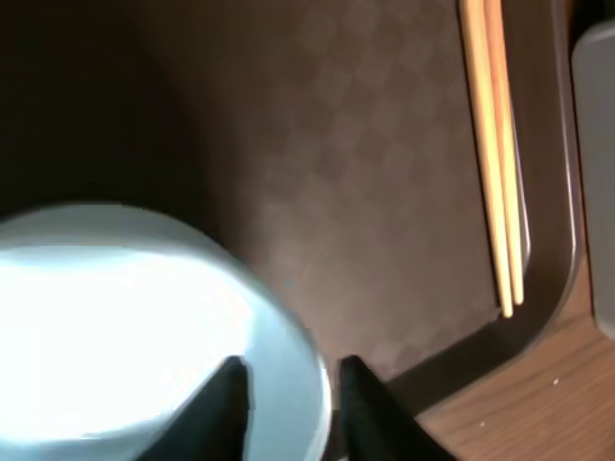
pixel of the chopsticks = [491, 141]
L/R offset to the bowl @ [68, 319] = 66 mm left
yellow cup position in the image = No yellow cup in this image
